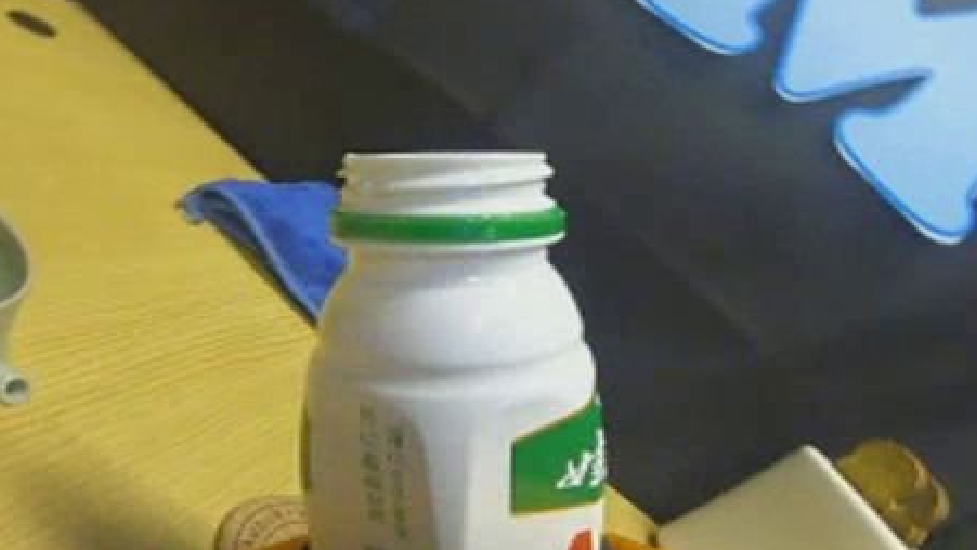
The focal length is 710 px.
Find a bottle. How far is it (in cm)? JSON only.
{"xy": [451, 397], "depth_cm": 10.5}
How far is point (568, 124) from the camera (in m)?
0.521
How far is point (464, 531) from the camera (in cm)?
11.2
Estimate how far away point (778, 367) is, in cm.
49.2
